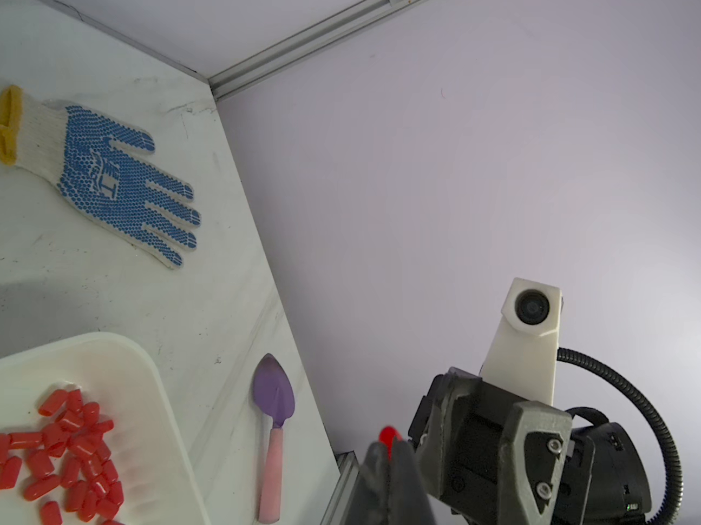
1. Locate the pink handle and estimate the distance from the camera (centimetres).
<272, 443>, 52 cm
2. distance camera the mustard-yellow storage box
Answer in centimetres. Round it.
Not in this picture
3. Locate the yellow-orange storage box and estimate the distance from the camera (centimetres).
Not found
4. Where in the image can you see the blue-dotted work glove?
<108, 178>
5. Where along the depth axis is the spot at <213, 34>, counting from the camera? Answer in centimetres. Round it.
60
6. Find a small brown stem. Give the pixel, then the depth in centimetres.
Not in the image
